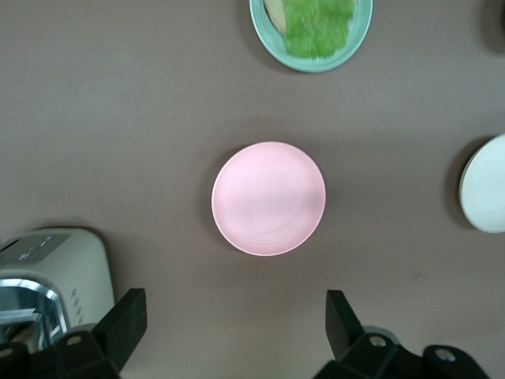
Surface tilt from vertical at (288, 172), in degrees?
84 degrees
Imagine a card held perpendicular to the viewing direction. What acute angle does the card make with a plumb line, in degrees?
75 degrees
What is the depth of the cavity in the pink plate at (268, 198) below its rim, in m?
0.019 metres
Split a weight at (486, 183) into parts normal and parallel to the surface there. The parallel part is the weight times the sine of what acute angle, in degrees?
1 degree
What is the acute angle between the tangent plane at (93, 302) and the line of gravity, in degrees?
1 degree
